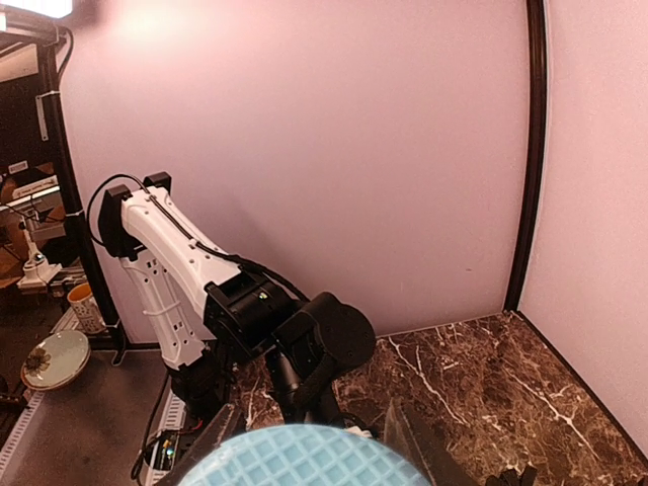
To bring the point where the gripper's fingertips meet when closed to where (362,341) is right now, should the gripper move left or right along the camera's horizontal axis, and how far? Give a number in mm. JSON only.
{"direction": "right", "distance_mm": 40}

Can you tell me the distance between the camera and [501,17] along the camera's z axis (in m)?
0.552

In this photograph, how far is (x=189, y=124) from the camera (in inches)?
22.93

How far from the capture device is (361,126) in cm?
62.4

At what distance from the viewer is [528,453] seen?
0.430 metres

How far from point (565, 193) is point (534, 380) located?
0.394 m

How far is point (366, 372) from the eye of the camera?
665mm

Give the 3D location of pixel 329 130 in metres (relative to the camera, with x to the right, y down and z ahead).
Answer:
(0.027, -0.211, 0.620)

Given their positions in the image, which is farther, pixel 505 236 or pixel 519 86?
pixel 505 236

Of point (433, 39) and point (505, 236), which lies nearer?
point (433, 39)

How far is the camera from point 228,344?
329 mm

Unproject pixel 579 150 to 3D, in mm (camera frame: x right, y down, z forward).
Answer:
(530, -188, 538)

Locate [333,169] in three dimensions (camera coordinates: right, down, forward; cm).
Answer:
(3.6, -14.2, 65.2)

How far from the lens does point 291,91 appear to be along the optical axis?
582mm

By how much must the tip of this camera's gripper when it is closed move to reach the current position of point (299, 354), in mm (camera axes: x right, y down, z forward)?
(-14, 44, 197)

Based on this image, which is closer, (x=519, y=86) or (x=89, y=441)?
(x=89, y=441)

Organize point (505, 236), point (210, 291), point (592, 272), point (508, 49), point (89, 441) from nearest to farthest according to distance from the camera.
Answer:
point (210, 291) → point (89, 441) → point (592, 272) → point (508, 49) → point (505, 236)

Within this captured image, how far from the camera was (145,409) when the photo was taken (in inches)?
22.87

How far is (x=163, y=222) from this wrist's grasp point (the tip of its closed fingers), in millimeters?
338

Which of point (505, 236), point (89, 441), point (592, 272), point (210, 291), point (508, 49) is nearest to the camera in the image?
point (210, 291)

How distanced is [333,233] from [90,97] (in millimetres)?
564

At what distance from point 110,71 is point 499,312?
1.085 m

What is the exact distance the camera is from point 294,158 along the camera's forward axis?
63.4 centimetres

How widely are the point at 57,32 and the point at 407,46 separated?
670mm

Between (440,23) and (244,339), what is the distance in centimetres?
65.0

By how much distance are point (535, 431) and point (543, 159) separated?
0.575 meters

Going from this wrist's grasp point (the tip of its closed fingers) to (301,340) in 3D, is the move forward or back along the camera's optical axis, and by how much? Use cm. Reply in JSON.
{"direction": "forward", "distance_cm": 19.3}
